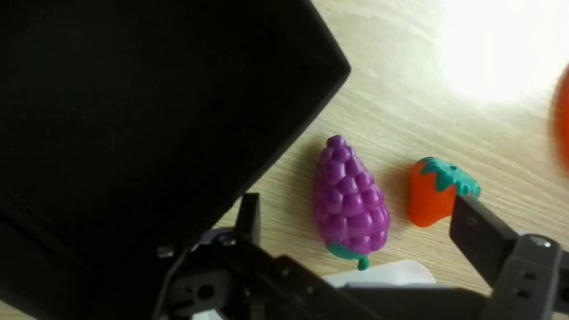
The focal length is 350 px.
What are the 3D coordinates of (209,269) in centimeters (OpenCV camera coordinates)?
(-2.3, 3.4, 11.1)

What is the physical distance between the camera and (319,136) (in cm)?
23.1

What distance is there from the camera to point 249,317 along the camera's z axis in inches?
3.94

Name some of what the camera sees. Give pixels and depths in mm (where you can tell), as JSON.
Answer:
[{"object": "purple grapes", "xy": [353, 206], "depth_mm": 204}, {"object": "red-orange strawberry", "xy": [427, 201], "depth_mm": 235}, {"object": "black box", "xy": [292, 109]}]

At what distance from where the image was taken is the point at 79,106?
0.595ft

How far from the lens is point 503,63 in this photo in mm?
279

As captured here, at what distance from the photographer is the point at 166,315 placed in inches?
3.44

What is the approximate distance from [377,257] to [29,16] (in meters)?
0.25

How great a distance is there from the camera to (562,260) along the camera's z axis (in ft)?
0.35

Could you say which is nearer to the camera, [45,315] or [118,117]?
[45,315]

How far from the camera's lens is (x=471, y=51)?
0.27 m

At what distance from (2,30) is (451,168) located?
261mm

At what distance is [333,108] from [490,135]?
14.5 cm

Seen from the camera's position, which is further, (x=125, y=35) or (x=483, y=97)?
(x=483, y=97)

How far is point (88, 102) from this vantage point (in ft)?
0.60

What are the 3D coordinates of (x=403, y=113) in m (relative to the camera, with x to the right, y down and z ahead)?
(0.085, -0.033, 0.252)

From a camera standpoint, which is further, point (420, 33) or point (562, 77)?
point (562, 77)

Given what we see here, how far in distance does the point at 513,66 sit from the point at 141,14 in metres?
0.28
